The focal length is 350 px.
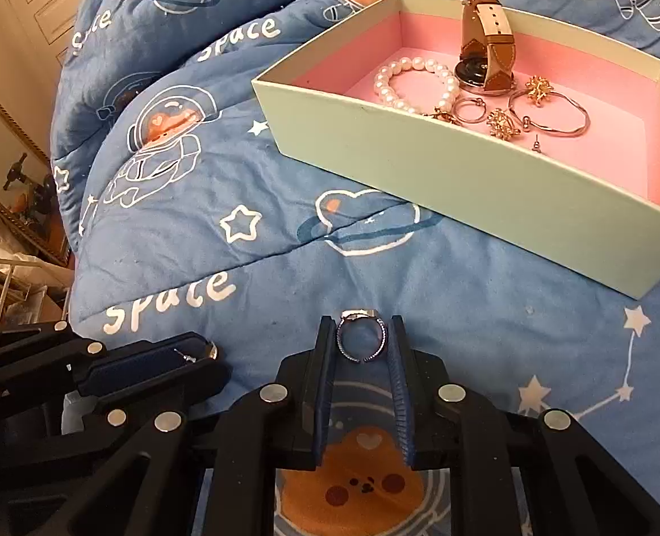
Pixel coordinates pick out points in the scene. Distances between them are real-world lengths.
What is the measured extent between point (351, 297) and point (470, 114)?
129mm

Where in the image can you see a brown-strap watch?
[487, 45]

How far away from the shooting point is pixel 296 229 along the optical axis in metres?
0.159

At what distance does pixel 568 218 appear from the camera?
0.325ft

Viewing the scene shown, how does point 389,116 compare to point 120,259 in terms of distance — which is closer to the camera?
point 389,116

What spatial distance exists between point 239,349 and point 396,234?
0.265ft

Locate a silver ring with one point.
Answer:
(360, 335)

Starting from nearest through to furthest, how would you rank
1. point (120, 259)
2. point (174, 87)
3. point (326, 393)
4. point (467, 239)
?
1. point (326, 393)
2. point (467, 239)
3. point (120, 259)
4. point (174, 87)

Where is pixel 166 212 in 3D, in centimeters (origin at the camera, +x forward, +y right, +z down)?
(17.7, -9.2, -2.9)

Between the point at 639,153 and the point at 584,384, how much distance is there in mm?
146

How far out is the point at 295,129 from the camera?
160mm

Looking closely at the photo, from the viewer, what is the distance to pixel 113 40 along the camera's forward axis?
8.08 inches

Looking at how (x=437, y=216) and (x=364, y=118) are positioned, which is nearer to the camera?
(x=364, y=118)

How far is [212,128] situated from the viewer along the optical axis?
0.671 ft

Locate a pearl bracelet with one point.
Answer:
(410, 82)

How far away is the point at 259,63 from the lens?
22.7 cm

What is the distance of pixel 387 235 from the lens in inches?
5.81

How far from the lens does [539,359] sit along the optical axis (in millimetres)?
105

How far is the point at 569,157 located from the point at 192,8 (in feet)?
0.967

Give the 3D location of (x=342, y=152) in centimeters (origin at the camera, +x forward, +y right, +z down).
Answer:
(15.2, 0.5, -5.2)
